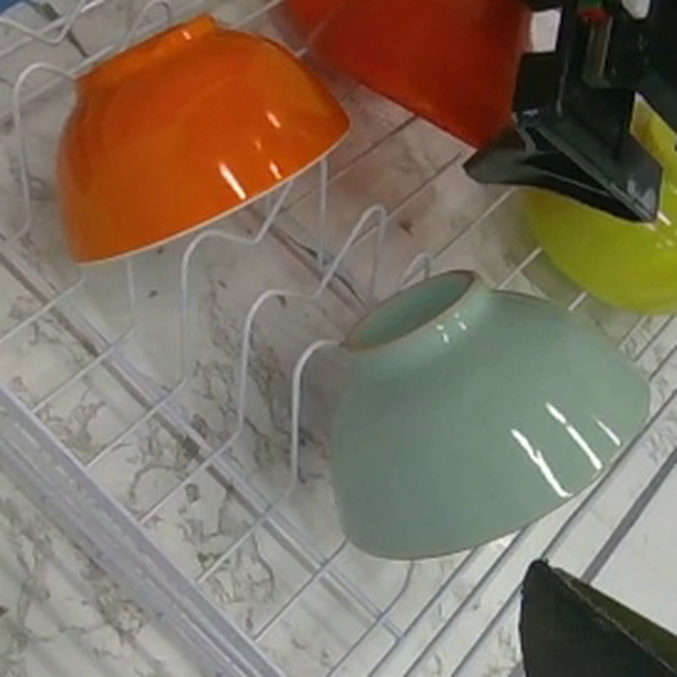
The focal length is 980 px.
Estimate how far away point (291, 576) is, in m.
0.397
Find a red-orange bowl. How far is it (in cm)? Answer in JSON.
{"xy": [435, 40], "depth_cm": 38.0}
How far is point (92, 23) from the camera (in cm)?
47.1
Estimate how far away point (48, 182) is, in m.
0.431
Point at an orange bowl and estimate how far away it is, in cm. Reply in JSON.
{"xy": [209, 115], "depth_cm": 32.9}
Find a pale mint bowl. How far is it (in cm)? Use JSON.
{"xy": [489, 405], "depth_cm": 30.8}
